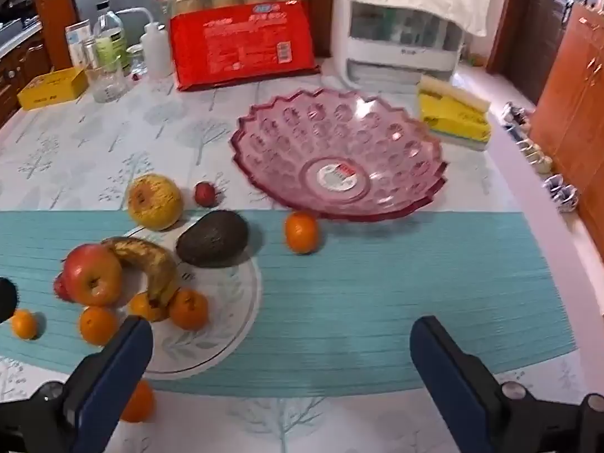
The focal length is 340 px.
If the picture were mirrored top-to-bottom, would the yellow pear at pixel (x=154, y=201) then sit nearer the bottom edge than the red apple at pixel (x=91, y=273)?

yes

Using pixel coordinates with the origin at the top-left corner, does the avocado at pixel (x=213, y=237) have a larger x value than the red apple at pixel (x=91, y=273)?

yes

If every pixel's x were replaced by width minus x, which side would the red apple at pixel (x=91, y=273) land on, right or left?

right

